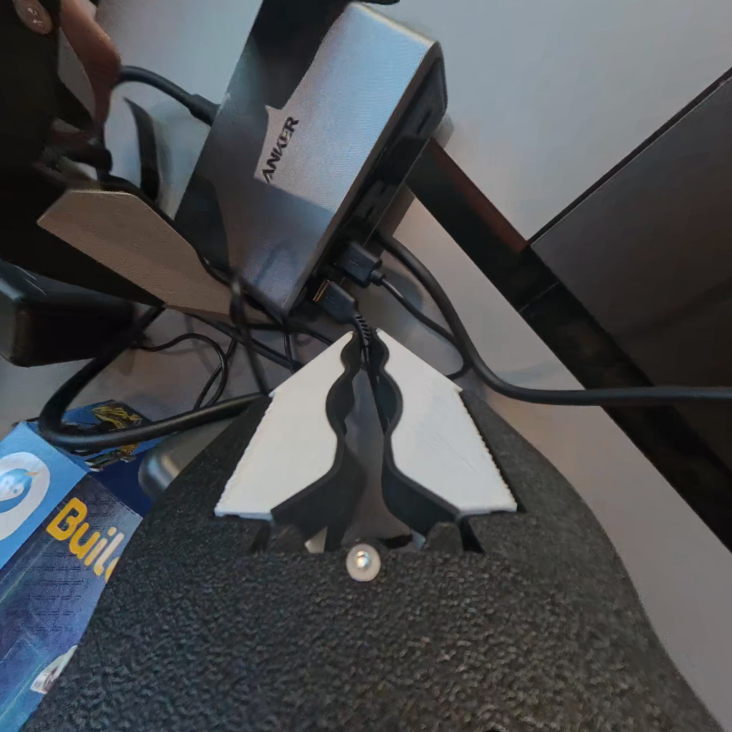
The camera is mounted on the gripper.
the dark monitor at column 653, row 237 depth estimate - 116 mm
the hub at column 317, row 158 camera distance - 112 mm
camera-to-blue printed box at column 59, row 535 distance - 154 mm
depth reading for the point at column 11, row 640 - 136 mm
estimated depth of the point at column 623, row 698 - 39 mm
